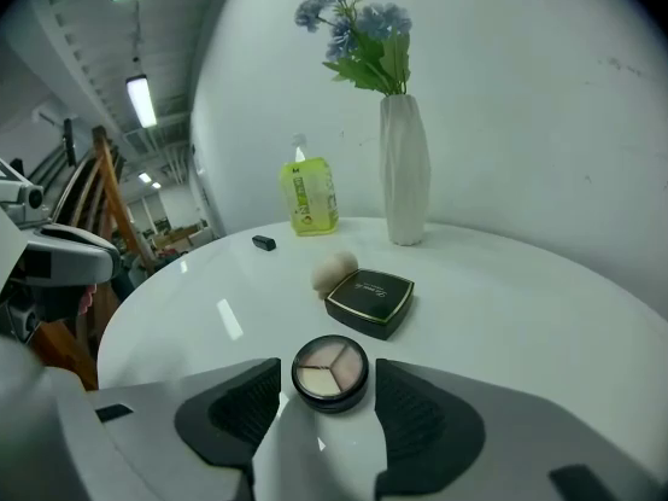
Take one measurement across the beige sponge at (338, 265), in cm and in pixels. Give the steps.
Real span ≈ 5.7 cm
Edges: (314, 288), (352, 253)
Span in pixels = sqrt((352 - 314)^2 + (288 - 253)^2) = 52 px
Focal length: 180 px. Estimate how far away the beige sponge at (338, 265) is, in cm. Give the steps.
Distance from the camera = focal length * real span / span in pixels = 180 * 5.7 / 52 = 19.7 cm
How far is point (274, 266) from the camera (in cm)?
29.6
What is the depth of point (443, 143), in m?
0.261
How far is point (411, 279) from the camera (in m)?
0.200
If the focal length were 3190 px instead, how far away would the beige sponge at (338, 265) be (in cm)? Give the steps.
Distance from the camera = focal length * real span / span in pixels = 3190 * 5.7 / 52 = 349.7 cm
